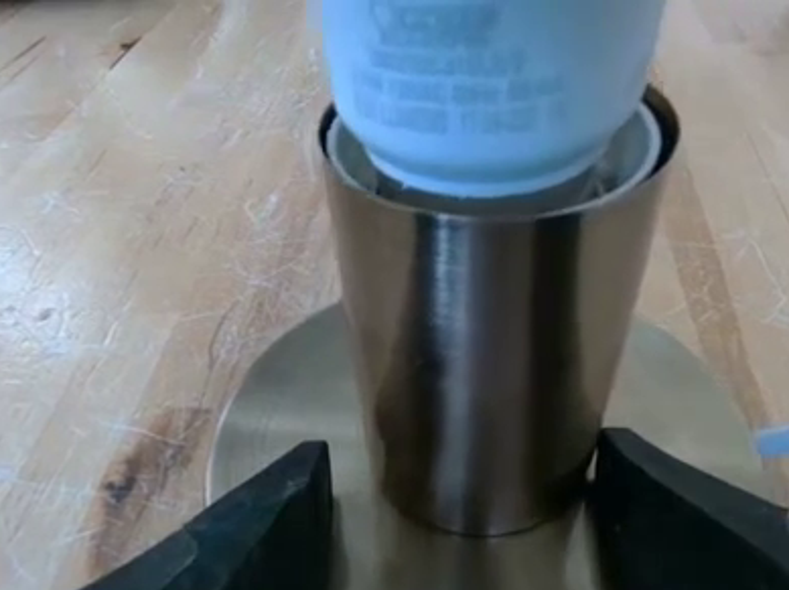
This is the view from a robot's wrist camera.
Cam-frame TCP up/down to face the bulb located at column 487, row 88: Up
